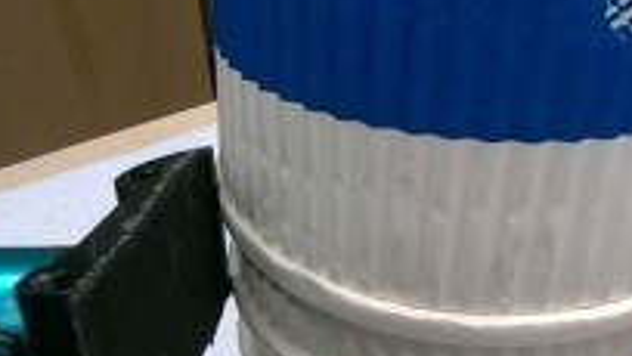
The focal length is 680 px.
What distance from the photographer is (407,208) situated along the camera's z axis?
65 mm

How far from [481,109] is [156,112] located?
2224 millimetres

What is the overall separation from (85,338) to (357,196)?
0.103 ft

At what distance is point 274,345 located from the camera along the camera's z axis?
0.272ft

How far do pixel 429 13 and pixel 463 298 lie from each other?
1.11 inches

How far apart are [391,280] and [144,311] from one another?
0.032 meters

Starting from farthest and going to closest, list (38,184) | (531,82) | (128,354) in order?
(38,184)
(128,354)
(531,82)

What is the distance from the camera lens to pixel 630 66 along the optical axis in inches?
2.26

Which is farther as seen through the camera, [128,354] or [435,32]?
[128,354]

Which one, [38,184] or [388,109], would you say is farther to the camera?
[38,184]

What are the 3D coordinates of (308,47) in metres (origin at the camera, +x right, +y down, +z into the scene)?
(0.000, -0.012, 0.066)

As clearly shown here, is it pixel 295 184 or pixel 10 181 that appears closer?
pixel 295 184

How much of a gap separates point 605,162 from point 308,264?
0.033 m

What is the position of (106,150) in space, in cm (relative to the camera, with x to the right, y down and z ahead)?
(-21.0, -2.7, 74.2)

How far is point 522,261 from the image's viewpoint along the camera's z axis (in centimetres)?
6.4

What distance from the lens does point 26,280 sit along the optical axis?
0.250ft

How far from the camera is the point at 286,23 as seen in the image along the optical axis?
0.219 ft

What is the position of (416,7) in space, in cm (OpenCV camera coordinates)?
(0.9, -1.5, 5.9)

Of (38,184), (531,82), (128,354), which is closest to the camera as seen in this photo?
(531,82)

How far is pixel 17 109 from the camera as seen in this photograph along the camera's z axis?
6.671ft

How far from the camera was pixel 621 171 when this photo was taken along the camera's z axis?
6.1cm

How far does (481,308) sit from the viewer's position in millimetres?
67
